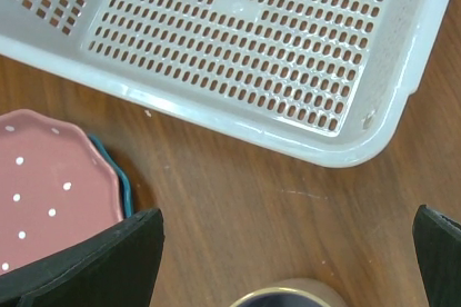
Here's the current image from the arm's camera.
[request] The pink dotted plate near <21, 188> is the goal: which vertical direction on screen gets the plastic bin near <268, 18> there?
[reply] down
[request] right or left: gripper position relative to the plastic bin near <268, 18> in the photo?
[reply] right
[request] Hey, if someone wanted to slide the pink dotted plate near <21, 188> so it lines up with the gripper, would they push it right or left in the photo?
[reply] right
